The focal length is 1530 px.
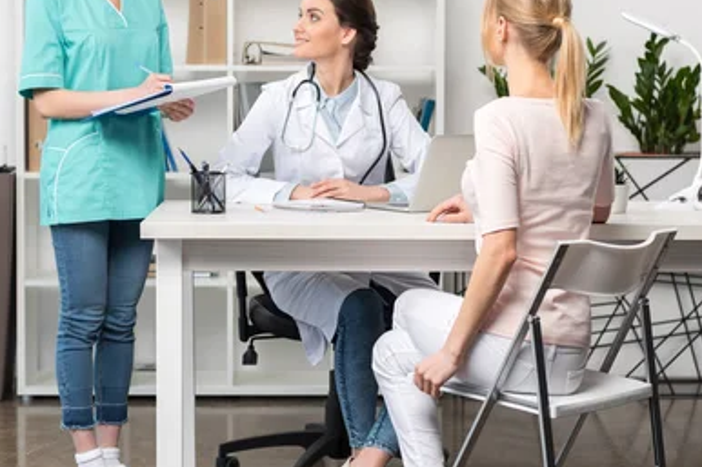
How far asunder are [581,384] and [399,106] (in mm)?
1246

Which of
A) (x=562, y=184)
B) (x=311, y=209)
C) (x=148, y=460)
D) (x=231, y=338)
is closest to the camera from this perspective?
(x=562, y=184)

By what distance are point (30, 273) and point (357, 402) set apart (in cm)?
205

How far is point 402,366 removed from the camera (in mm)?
3504

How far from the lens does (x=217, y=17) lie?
214 inches

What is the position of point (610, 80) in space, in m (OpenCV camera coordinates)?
(0.99, -0.58, 5.81)

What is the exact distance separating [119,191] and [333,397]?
859mm

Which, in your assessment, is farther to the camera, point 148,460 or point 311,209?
point 148,460

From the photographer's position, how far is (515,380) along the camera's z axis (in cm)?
332

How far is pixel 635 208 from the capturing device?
3914 millimetres

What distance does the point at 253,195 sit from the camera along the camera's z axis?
13.3 feet

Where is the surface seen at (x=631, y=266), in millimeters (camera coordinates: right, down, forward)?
(590, 69, 3198)

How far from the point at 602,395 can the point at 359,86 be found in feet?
4.51

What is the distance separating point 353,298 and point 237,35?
199cm

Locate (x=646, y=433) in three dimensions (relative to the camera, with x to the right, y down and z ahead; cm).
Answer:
(97, 66, 501)

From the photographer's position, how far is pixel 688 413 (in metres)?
5.30

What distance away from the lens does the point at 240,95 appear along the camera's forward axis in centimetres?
534

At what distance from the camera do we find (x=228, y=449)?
4.45m

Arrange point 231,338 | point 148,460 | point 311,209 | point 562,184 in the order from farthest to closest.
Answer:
point 231,338
point 148,460
point 311,209
point 562,184

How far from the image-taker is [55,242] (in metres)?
4.06

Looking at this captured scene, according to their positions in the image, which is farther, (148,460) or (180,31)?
(180,31)

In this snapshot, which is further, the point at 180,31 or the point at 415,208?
the point at 180,31

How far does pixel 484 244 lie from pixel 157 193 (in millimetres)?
1220
